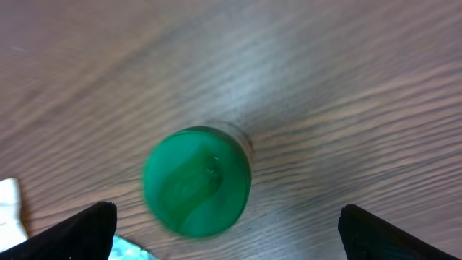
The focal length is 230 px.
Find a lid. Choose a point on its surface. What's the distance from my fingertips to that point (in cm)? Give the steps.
Where the fingertips would meet: pixel (228, 215), depth ≈ 9.5 cm
Lid: pixel (196, 180), depth ≈ 13.0 cm
Forward = object depth - fingertip depth = 13.0 - 9.5 = 3.5 cm
Right of the fingertips ≈ -1.8 cm
Down from the fingertips ≈ -0.6 cm
Straight-line distance = √(forward² + right² + down²) = √(3.5² + (-1.8)² + (-0.6)²) = 4.0 cm
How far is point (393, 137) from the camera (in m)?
0.200
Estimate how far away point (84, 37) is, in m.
0.228
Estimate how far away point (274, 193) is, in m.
0.215
